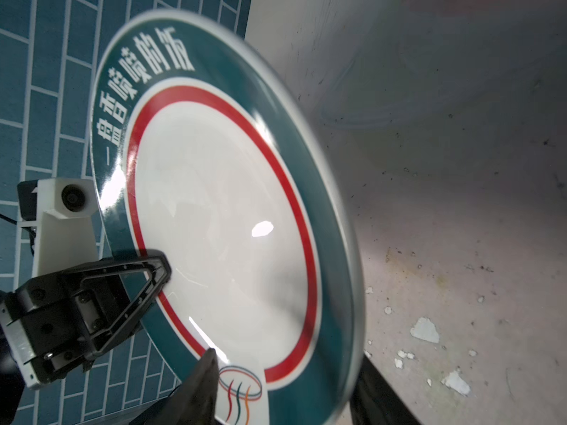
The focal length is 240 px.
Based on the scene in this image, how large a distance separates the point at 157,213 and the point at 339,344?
0.136 meters

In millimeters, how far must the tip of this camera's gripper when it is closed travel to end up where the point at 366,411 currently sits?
40

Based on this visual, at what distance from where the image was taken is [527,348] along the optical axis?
147 mm

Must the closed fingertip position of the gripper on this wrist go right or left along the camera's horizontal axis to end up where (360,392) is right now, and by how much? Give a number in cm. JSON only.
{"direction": "right", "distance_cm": 2.4}

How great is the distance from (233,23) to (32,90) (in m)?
0.408

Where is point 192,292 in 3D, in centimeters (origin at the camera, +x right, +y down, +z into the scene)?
(-6.0, 5.0, 15.5)

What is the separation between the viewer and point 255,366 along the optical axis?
0.123 m

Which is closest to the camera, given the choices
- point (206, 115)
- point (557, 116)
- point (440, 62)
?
point (206, 115)

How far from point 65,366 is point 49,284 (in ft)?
0.166

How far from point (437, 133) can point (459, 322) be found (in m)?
0.139

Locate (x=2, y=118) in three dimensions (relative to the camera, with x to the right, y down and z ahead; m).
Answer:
(-0.459, -0.144, 0.389)

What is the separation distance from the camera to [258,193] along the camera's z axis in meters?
0.093

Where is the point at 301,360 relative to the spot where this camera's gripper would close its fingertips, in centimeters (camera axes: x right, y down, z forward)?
(1.0, 0.1, 0.2)

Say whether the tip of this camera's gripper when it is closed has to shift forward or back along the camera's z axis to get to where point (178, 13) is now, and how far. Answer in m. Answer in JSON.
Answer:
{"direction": "back", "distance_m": 0.018}

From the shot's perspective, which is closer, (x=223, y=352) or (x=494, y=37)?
(x=223, y=352)

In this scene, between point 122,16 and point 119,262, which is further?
point 122,16

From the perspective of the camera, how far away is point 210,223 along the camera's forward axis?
126mm

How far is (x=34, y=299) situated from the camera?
0.143m

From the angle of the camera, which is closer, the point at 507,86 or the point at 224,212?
the point at 224,212

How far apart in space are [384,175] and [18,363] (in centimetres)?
30.4

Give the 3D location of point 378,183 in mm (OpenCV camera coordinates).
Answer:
(94, -26, 240)

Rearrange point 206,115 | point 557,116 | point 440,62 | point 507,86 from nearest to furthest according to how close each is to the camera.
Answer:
point 206,115 → point 557,116 → point 507,86 → point 440,62

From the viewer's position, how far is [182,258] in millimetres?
153

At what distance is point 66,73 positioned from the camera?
422 mm

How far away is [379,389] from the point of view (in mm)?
63

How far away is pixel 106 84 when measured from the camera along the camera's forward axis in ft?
0.403

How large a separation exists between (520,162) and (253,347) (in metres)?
0.201
